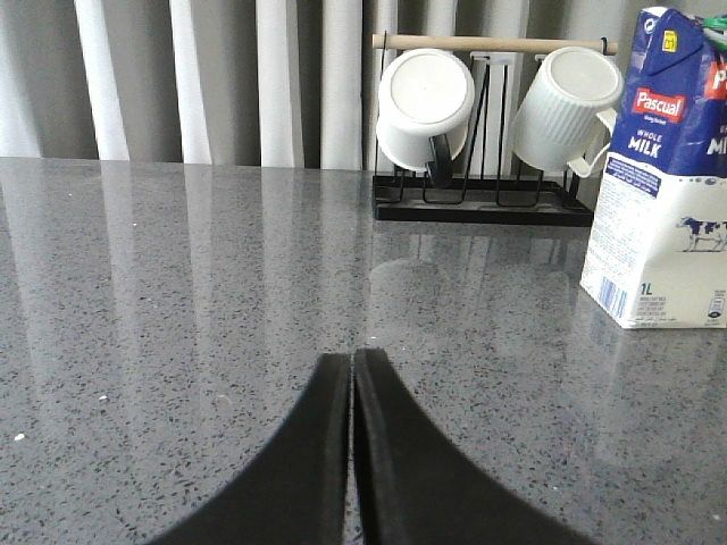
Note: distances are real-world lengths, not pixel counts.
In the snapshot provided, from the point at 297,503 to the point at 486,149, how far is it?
0.658m

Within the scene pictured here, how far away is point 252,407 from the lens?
292 millimetres

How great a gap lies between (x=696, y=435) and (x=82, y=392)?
317 millimetres

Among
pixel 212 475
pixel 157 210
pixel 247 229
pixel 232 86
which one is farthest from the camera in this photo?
pixel 232 86

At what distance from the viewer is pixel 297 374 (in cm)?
32.0

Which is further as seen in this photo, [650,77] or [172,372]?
[650,77]

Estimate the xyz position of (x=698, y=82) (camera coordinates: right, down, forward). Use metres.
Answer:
(0.189, -0.095, 0.319)

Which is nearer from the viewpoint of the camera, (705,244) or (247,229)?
(705,244)

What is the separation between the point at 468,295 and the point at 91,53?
591mm

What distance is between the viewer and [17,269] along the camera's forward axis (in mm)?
440

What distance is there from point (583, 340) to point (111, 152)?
0.658 meters

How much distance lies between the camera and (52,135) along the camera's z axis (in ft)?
2.522

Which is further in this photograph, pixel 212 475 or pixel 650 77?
pixel 650 77

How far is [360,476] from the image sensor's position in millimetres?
96

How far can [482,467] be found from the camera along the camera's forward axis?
25.8cm

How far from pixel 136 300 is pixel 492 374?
0.249 m

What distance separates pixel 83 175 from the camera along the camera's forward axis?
68.7 centimetres

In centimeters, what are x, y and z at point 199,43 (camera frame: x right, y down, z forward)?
(-20.4, -25.7, 70.1)

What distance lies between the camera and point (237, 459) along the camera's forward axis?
0.846 ft

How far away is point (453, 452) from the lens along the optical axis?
7.6 centimetres

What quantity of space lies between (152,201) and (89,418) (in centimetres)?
36.1

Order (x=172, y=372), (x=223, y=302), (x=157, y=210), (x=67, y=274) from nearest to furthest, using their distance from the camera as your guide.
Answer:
(x=172, y=372) < (x=223, y=302) < (x=67, y=274) < (x=157, y=210)

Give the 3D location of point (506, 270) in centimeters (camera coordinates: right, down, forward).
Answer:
(11.7, 1.7, 46.2)
